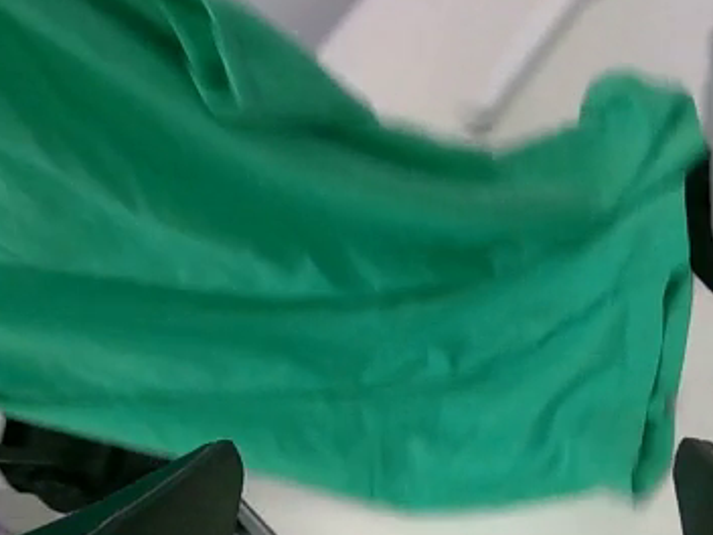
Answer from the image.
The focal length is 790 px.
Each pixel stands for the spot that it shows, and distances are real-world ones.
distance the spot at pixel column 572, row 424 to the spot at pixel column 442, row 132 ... 35 cm
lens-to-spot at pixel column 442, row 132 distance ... 74 cm
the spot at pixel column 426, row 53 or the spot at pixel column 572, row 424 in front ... the spot at pixel column 572, row 424
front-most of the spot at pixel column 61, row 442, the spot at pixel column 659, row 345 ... the spot at pixel column 659, row 345
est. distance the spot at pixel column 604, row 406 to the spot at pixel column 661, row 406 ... 3 cm
